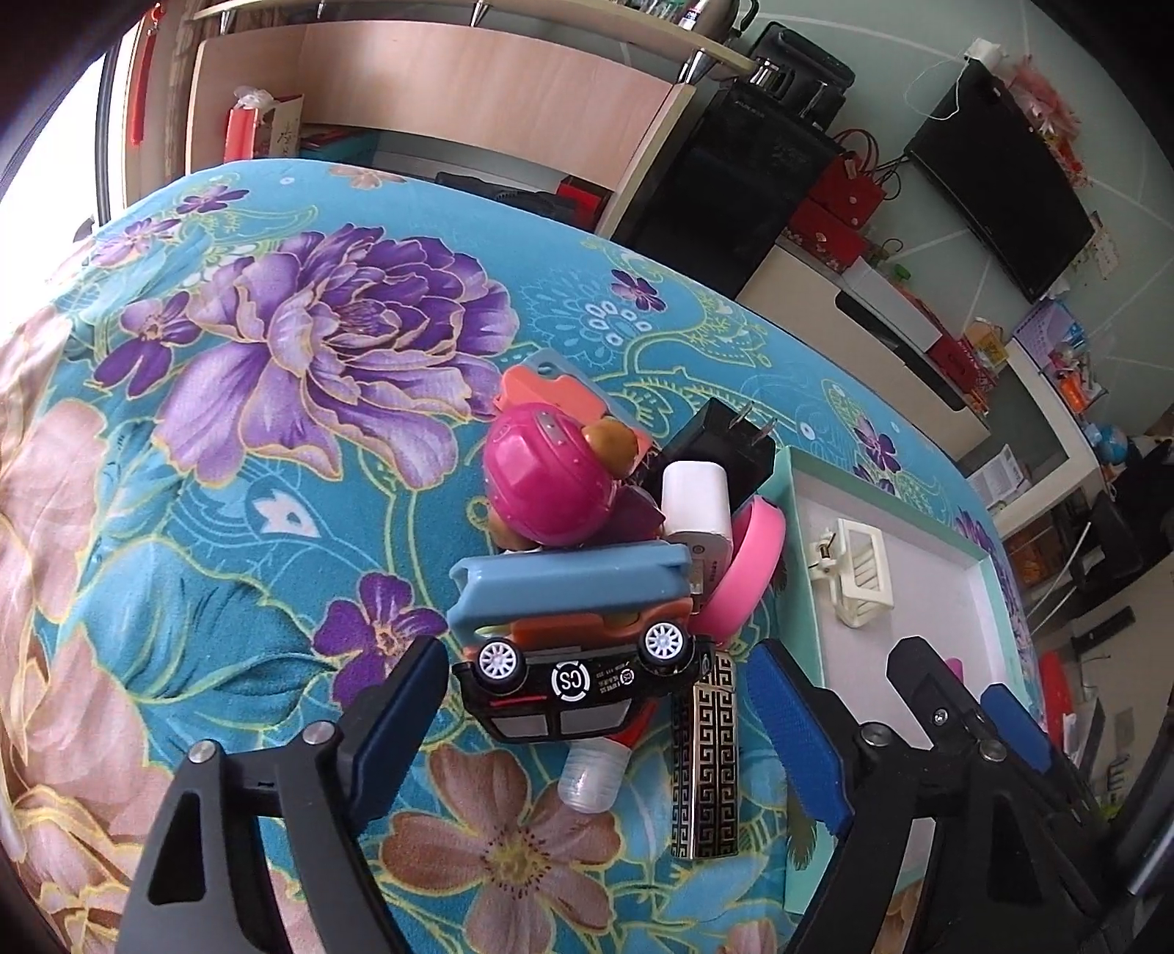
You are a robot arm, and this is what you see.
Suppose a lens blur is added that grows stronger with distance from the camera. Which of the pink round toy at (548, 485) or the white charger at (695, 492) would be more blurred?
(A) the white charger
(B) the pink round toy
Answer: A
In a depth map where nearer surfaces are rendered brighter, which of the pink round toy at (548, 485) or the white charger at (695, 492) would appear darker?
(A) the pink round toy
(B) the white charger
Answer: B
